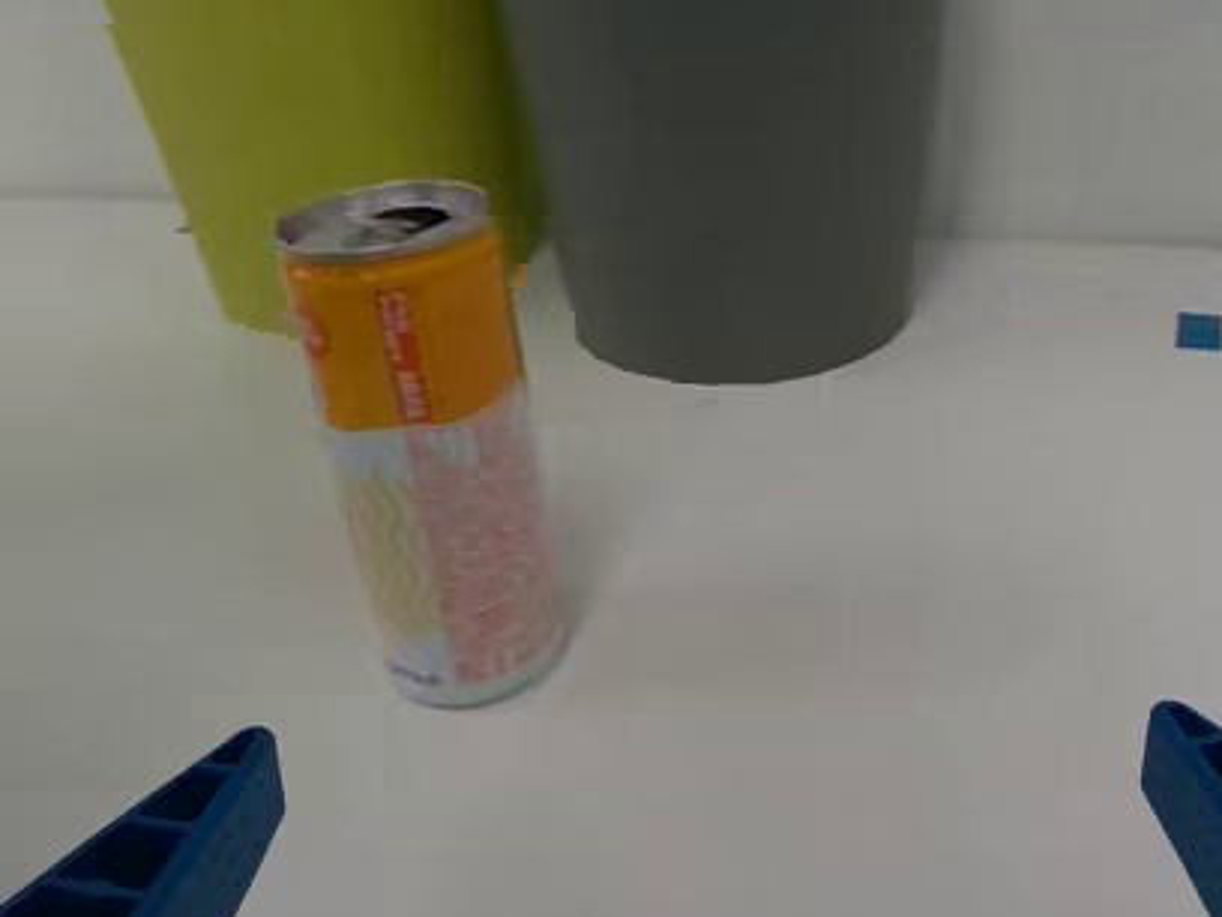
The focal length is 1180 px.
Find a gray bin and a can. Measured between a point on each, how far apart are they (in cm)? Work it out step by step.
Gray bin: pixel (735, 52), depth ~ 41.0 cm
Can: pixel (438, 454), depth ~ 27.9 cm
Difference in the image plane ~ 15.4 cm
Depth difference = 41.0 - 27.9 = 13.1 cm
Total distance = sqrt(difference in the image plane**2 + depth difference**2) = sqrt(15.4**2 + 13.1**2) = 20.2 cm
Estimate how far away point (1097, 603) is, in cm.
33.8
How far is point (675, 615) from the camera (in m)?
0.348
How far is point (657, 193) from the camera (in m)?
0.442
